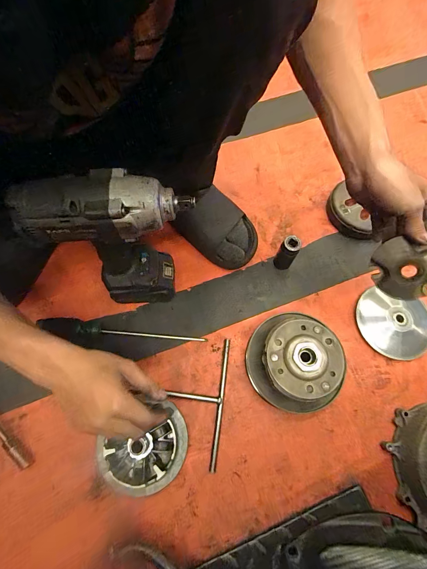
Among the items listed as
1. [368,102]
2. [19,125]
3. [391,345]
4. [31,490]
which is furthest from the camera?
[391,345]

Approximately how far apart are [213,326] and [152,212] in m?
0.267

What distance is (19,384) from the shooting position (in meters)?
0.444

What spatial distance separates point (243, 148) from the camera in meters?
0.625

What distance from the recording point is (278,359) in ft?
1.285

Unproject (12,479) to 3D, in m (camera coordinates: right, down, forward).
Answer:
(-0.296, 0.287, 0.399)

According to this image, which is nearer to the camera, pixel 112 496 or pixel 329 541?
pixel 329 541

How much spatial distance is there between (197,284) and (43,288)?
0.284 meters

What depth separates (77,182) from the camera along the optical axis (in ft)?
0.905

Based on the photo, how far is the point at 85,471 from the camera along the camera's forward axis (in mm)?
407

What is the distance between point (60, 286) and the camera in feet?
1.662

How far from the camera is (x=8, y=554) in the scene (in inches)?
14.45

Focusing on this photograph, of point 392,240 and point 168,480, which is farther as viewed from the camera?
point 168,480

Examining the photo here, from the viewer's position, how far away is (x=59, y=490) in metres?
0.396

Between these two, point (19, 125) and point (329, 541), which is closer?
point (19, 125)

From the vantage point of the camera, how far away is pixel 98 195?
0.271 metres

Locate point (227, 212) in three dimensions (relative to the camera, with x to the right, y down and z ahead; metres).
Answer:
(0.027, -0.135, 0.509)

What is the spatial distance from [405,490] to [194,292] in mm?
437

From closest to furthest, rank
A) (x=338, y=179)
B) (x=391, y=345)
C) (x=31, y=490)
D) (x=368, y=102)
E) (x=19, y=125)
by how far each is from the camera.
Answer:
1. (x=19, y=125)
2. (x=368, y=102)
3. (x=31, y=490)
4. (x=391, y=345)
5. (x=338, y=179)

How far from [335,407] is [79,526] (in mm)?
416

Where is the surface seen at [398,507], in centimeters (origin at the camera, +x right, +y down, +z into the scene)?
(26.3, 31.8, 38.6)

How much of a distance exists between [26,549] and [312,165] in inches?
32.54

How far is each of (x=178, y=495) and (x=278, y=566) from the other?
16.1cm
